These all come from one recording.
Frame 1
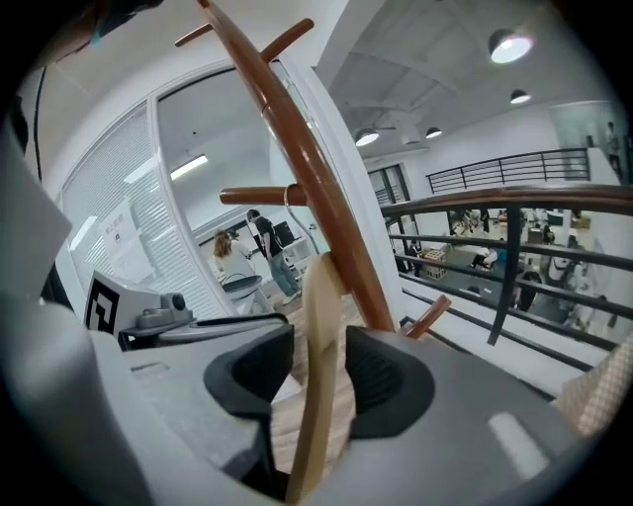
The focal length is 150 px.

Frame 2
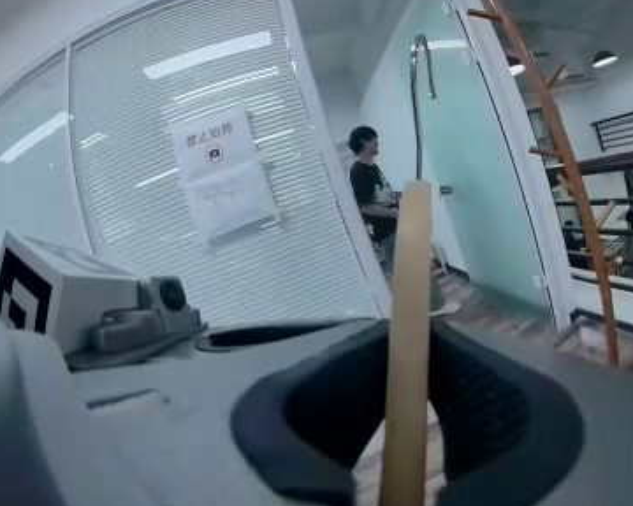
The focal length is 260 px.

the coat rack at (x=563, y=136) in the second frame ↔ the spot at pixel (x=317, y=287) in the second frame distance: 104 centimeters
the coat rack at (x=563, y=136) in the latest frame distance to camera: 40 centimeters
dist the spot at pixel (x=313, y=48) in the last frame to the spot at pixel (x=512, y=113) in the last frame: 298 centimeters
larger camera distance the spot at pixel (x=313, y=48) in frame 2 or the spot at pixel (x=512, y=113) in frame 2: the spot at pixel (x=313, y=48) in frame 2
